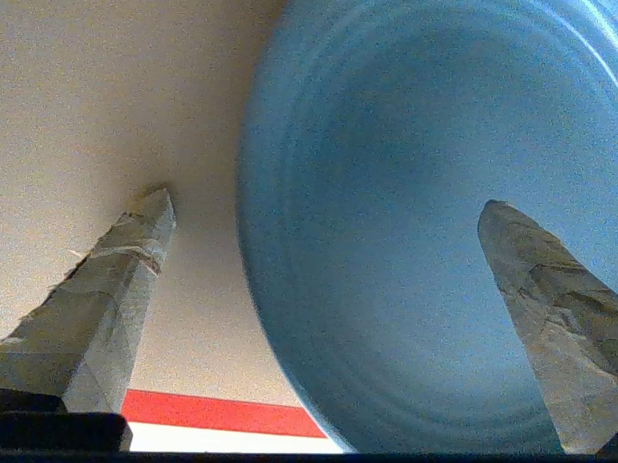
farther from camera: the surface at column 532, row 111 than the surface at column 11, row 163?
Yes.
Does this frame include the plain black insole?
No.
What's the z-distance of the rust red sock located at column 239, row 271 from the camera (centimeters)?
Not in this picture.
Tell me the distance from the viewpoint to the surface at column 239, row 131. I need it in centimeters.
12.5 cm.
